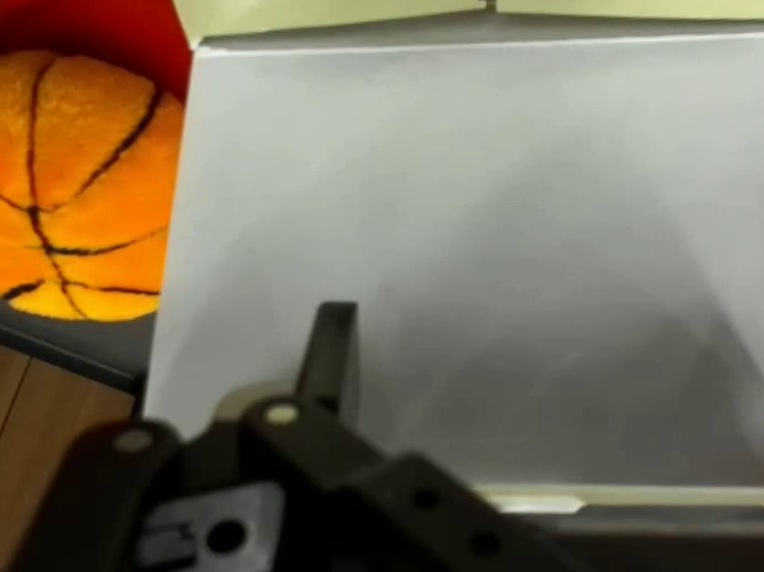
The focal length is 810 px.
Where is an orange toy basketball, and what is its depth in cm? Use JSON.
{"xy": [52, 130], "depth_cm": 35.0}
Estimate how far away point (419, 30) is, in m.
0.20
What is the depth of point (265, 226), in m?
0.19
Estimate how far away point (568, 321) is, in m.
0.17
